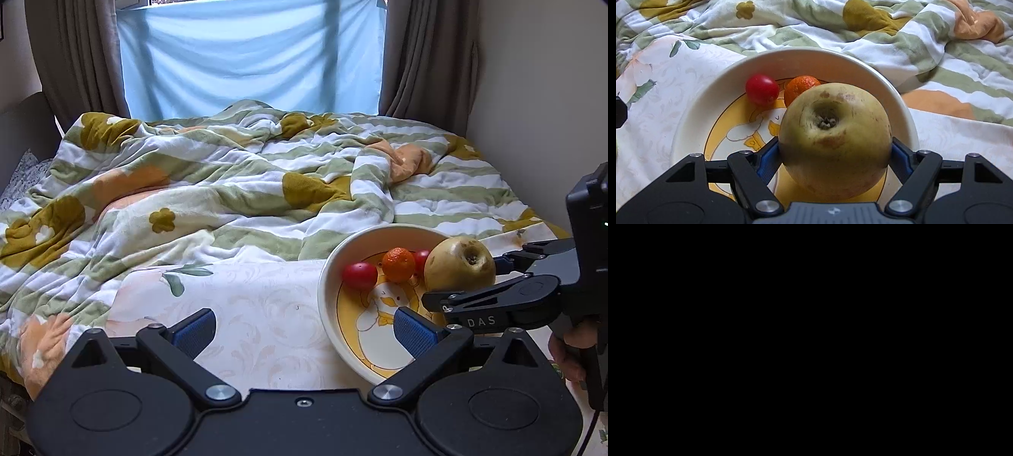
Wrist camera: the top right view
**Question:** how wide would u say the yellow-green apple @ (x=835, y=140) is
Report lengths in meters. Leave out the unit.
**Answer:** 0.058

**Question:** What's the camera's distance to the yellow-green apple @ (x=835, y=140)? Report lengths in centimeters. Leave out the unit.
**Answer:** 9.7

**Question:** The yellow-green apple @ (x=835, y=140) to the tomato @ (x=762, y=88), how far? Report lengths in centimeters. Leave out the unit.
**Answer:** 11.9

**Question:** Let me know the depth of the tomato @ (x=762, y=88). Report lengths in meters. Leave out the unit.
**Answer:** 0.196

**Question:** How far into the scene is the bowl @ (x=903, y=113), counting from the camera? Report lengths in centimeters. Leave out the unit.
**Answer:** 16.9

